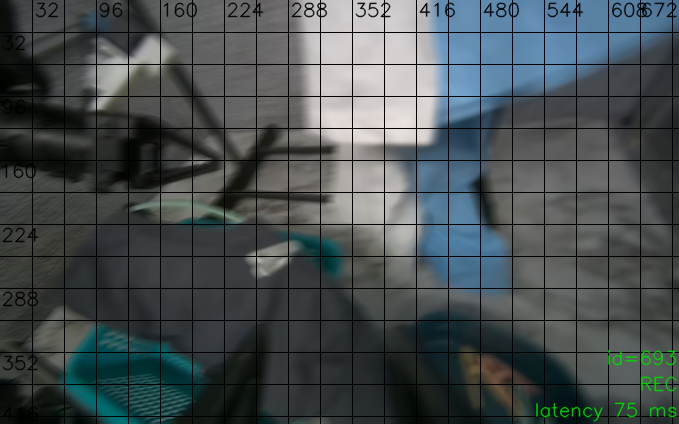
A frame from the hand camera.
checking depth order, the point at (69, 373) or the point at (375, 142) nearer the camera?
point at (375, 142)

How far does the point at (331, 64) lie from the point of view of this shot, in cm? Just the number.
14.8

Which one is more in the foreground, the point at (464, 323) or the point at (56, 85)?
point at (464, 323)

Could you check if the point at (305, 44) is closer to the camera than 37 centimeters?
Yes

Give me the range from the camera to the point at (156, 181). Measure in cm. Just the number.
24.4

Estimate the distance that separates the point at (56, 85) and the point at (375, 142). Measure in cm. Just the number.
85.0

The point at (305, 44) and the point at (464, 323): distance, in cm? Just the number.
32.4

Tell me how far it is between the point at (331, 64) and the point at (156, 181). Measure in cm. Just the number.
21.3

